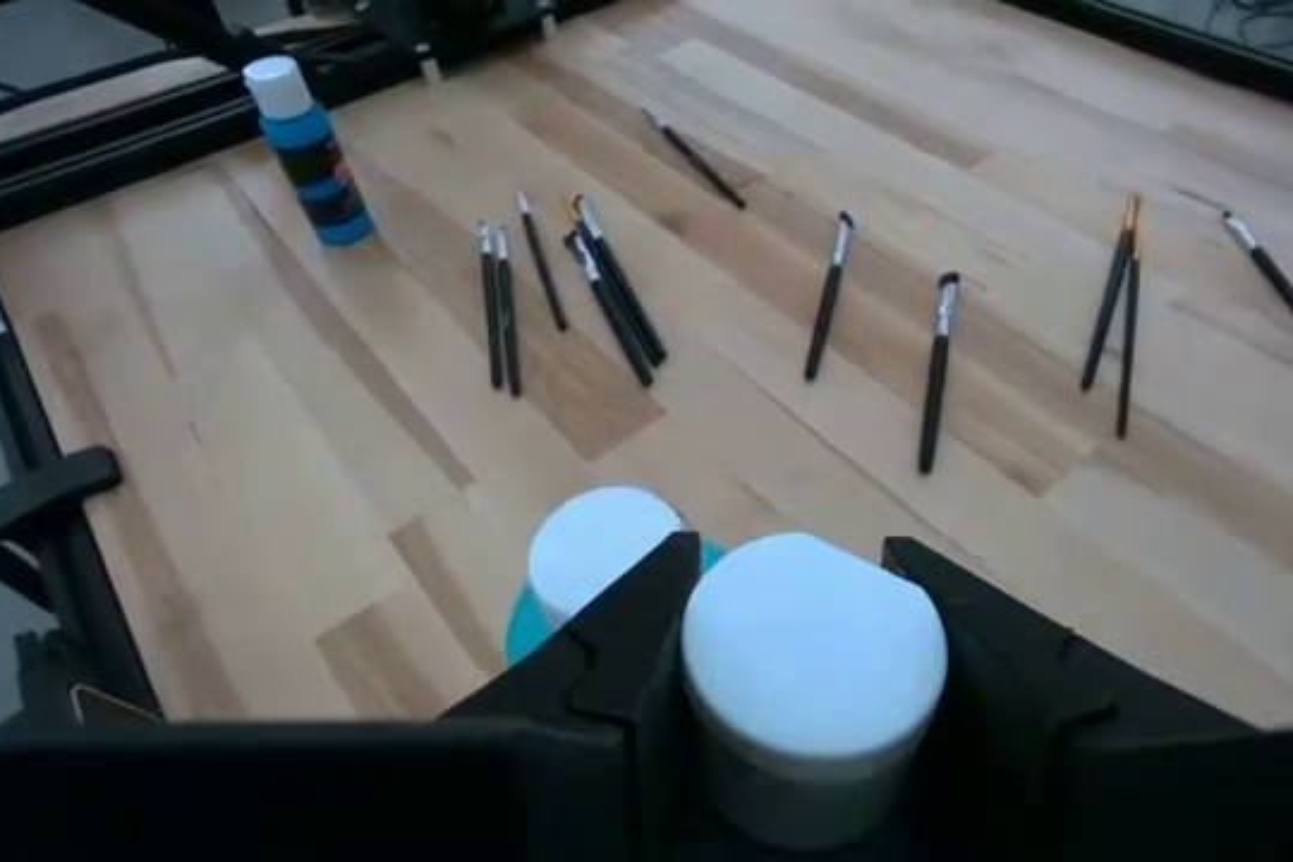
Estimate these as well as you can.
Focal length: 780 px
gripper opening for the blue bottle near (295,120) = 3.2 centimeters.
